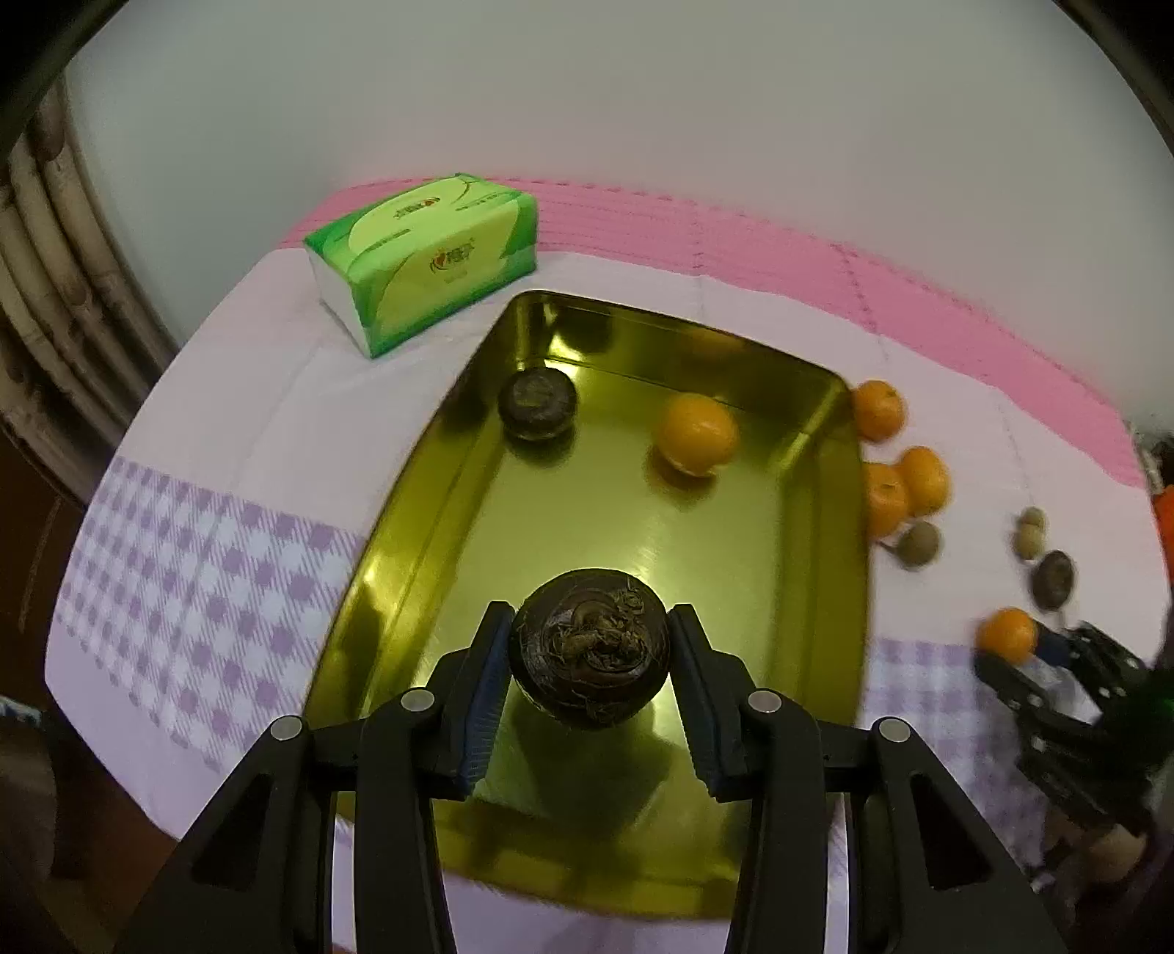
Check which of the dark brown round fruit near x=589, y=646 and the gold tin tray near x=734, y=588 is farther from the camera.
gold tin tray
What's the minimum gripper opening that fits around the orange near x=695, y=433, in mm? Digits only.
38
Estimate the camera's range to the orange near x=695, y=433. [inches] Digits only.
7.5
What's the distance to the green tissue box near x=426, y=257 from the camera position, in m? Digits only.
0.218
